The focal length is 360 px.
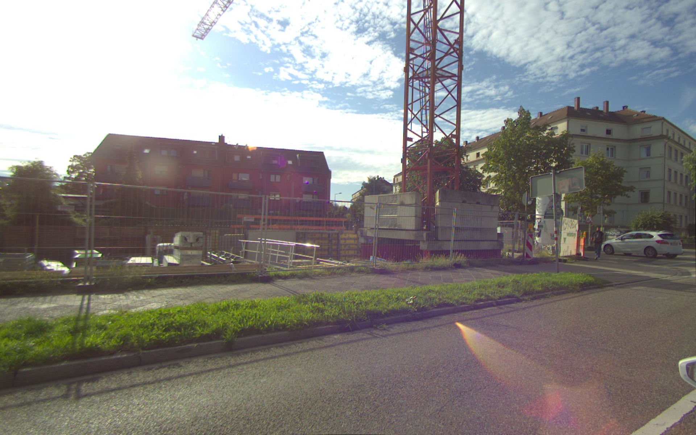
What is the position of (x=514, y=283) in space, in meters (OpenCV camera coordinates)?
(3.88, 1.45, 8.48)

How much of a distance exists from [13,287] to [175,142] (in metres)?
52.3

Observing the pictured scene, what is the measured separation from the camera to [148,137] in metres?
56.4

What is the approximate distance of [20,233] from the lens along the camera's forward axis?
3212 cm

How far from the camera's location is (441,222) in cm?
1496

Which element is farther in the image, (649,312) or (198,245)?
(198,245)

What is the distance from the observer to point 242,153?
5871cm

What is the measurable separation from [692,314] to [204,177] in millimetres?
54364

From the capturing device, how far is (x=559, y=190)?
11.2 meters

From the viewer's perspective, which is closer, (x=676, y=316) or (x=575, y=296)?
(x=676, y=316)

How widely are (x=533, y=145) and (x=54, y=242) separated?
41518 mm

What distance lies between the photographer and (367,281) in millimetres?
8626

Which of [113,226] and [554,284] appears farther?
[113,226]

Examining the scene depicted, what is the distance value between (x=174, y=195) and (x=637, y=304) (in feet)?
184

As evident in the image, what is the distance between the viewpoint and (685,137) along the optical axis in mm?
57891

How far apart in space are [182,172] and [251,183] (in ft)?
32.4

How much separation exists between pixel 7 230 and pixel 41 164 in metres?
6.60

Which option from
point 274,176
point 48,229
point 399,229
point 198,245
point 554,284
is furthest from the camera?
point 274,176

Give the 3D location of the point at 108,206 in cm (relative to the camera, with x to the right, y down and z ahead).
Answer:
(-2745, -144, 4042)

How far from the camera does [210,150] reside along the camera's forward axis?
178ft

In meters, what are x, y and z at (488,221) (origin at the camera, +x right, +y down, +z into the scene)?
(6.42, 0.06, 16.62)

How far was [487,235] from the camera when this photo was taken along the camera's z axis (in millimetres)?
16574

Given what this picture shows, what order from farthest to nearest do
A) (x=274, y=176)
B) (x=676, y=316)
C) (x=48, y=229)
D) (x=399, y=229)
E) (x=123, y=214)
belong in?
(x=274, y=176), (x=123, y=214), (x=48, y=229), (x=399, y=229), (x=676, y=316)
